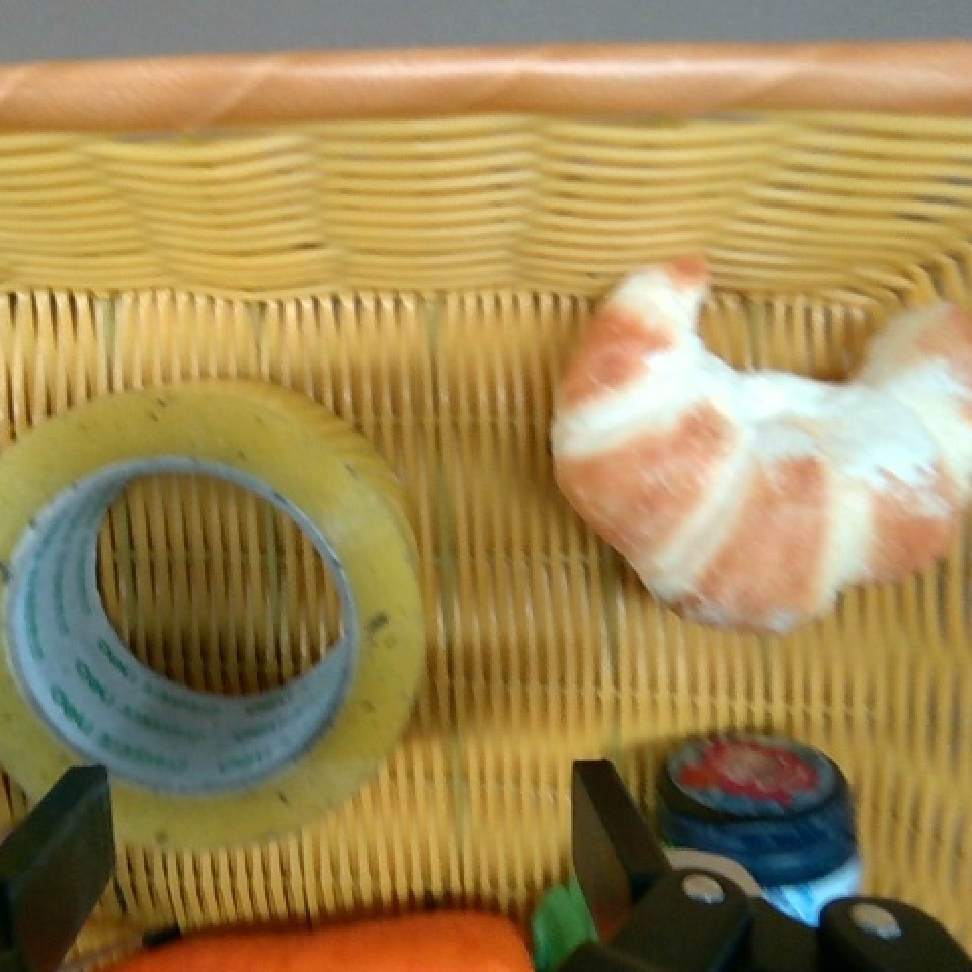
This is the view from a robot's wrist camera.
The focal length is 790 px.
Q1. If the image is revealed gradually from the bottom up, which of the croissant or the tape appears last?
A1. the croissant

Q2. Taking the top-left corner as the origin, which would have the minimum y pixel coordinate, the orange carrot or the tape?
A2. the tape

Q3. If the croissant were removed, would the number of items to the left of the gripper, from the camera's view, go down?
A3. no

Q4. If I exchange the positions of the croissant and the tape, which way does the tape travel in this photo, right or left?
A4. right

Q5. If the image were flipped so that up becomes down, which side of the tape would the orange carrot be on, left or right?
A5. right

